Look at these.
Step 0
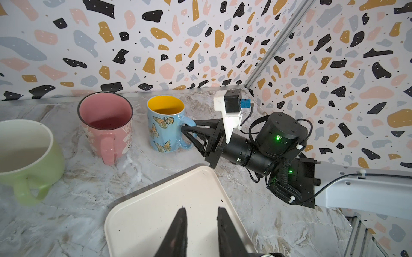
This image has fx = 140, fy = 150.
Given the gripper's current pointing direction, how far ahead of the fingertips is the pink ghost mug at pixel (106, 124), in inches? 9.7 inches
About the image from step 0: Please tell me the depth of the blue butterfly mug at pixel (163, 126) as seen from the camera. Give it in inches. 12.6 inches
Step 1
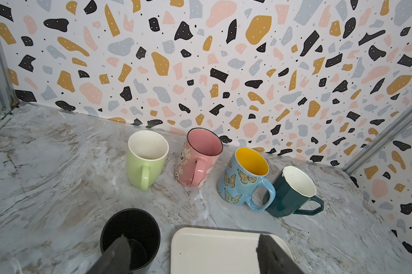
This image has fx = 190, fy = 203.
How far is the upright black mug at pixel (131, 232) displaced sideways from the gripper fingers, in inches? Left 4.1 inches
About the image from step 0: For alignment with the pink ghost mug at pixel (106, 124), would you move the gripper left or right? Left
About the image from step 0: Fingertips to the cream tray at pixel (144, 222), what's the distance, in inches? 10.5 inches
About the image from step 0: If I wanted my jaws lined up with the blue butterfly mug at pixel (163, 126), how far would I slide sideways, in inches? Left 3.3 inches
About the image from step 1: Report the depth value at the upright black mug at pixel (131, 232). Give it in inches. 13.0 inches
